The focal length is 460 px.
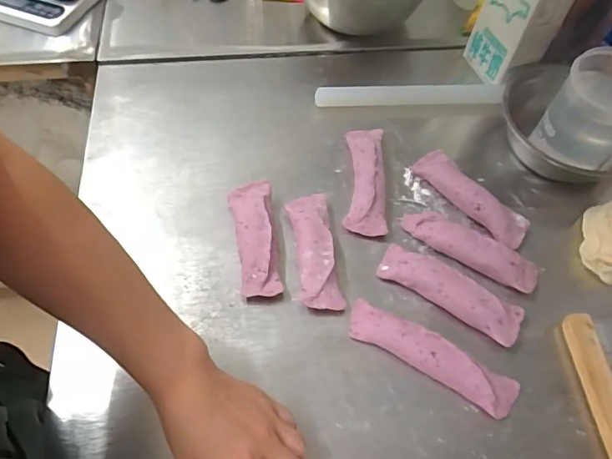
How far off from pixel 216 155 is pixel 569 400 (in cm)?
47.5

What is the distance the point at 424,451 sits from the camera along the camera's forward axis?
426 millimetres

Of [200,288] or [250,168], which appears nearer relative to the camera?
[200,288]

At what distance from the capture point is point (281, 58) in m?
0.702

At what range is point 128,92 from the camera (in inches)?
25.84

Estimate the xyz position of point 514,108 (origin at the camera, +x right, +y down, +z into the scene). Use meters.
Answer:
(0.281, -0.163, 0.626)

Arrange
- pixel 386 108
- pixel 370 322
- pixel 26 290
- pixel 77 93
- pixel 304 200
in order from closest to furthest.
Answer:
1. pixel 26 290
2. pixel 370 322
3. pixel 304 200
4. pixel 386 108
5. pixel 77 93

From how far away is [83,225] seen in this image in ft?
1.065

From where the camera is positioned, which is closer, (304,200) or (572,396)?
(572,396)

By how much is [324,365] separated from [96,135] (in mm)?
422

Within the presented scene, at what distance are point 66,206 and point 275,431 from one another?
0.761 ft

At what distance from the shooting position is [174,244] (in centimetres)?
53.1

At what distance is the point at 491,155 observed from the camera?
661 millimetres

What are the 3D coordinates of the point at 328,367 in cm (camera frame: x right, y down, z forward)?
(2.3, 13.8, 46.3)

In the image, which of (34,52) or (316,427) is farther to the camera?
(34,52)

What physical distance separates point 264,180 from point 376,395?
26.8 cm

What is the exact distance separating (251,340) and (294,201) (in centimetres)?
17.0

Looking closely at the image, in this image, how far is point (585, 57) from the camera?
1.689 feet

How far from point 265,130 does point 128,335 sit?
0.366m

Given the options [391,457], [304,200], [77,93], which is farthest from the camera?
[77,93]

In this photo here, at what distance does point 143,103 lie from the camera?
64.8cm

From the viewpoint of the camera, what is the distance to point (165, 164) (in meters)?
0.589

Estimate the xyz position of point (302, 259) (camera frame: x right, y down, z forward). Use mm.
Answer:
(-4, 33, 498)
